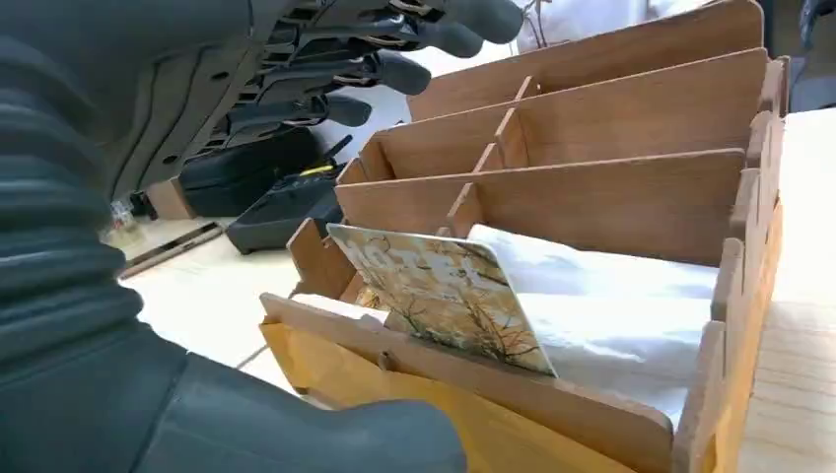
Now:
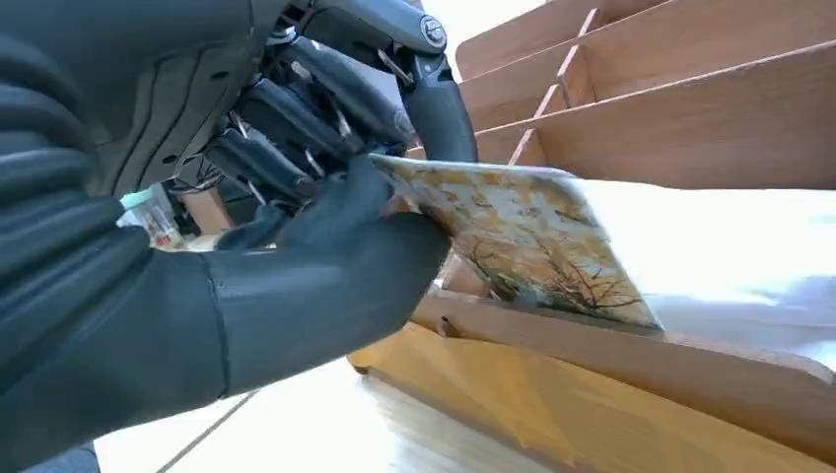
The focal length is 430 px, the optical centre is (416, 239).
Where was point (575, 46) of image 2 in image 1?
[511, 109]
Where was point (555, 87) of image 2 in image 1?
[492, 145]
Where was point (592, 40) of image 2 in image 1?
[526, 106]
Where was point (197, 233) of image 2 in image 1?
[152, 215]
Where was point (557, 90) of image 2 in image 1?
[494, 148]
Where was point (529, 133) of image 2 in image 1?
[468, 186]
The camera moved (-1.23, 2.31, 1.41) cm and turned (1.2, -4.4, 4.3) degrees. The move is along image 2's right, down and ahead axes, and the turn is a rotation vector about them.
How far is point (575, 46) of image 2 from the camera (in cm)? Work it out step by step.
Same point in image 1: (511, 109)
Lens distortion: small
Corrected for the turn = (511, 109) rotated by (-1.2, 4.4, -4.3) degrees = (536, 108)
Shift in y = 108 - 46 = 62 px
Pixels from centre = 108 - 239 = -131 px
Depth = (focal length × move down - pixels from centre × move ahead) / shift = (430 × 2.31 - (-131) × 1.41) / 62 = (993.3 - (-184.71)) / 62 = 1178.01 / 62 = 19.0 cm
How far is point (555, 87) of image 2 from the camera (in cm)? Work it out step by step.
Same point in image 1: (492, 145)
Lens distortion: small
Corrected for the turn = (492, 145) rotated by (-1.2, 4.4, -4.3) degrees = (519, 146)
Shift in y = 146 - 87 = 59 px
Pixels from centre = 146 - 239 = -93 px
Depth = (focal length × move down - pixels from centre × move ahead) / shift = (430 × 2.31 - (-93) × 1.41) / 59 = (993.3 - (-131.13)) / 59 = 1124.43 / 59 = 19.1 cm
